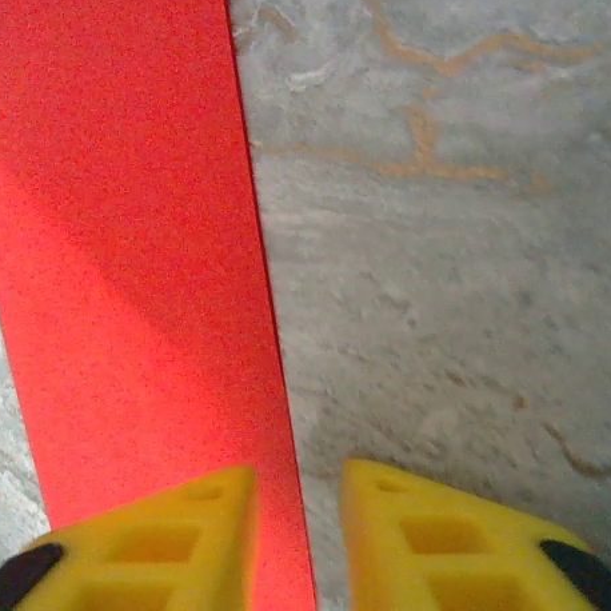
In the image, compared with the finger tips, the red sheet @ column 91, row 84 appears higher.
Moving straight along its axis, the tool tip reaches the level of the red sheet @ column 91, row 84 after 47 millimetres.
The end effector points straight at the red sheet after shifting 44 millimetres to the left and 65 millimetres up.
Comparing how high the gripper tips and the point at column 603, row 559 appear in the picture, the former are higher.
